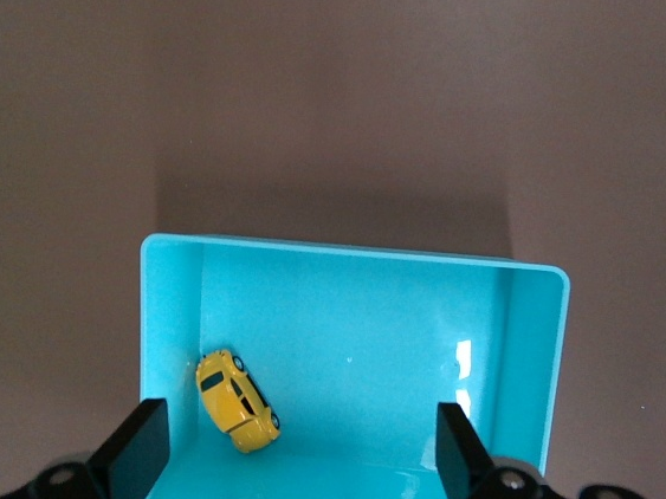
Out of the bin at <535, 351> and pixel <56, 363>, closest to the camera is the bin at <535, 351>.
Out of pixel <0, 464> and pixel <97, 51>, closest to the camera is pixel <97, 51>.
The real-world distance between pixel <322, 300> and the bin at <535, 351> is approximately 19.2 centimetres.
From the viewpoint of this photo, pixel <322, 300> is 44.1 centimetres away.
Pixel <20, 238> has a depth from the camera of 46.1 centimetres.
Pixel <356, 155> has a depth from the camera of 41.8 centimetres.
